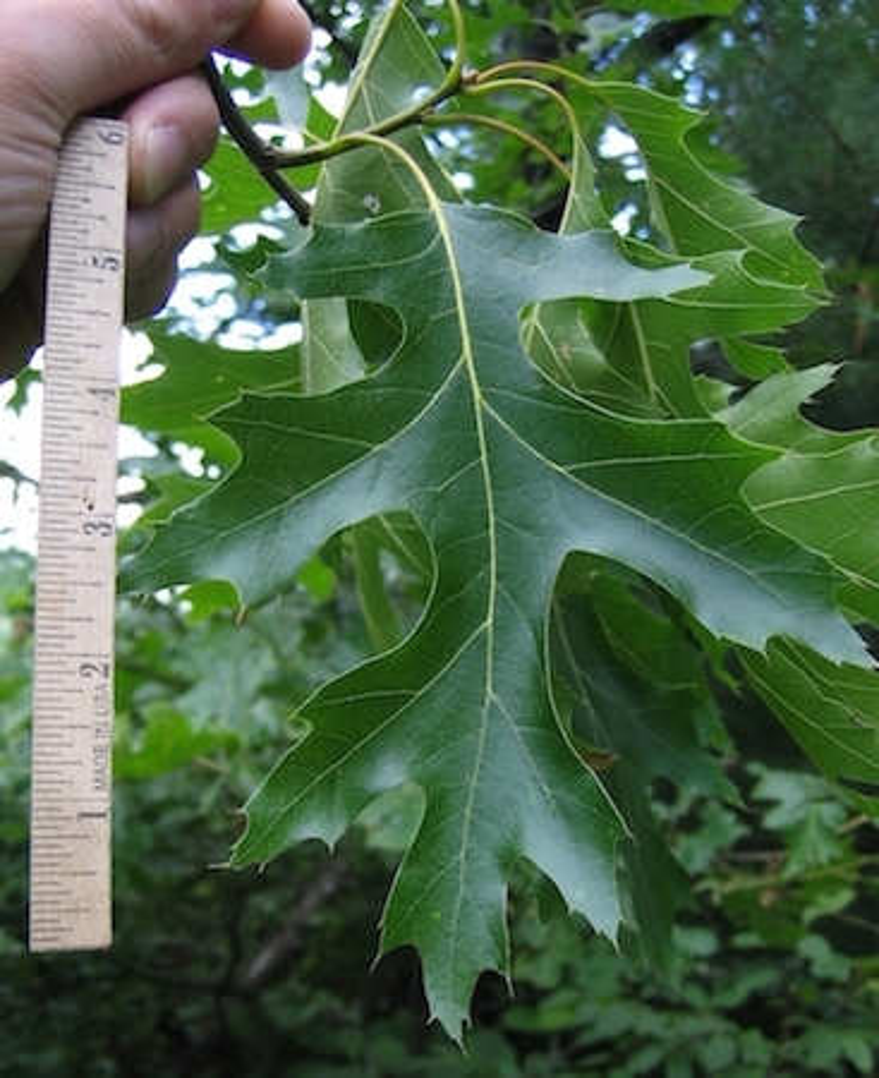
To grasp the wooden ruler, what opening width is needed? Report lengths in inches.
About 0.5 inches
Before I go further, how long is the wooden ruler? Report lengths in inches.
About 6.0 inches
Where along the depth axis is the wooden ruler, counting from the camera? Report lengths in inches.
About 13.8 inches
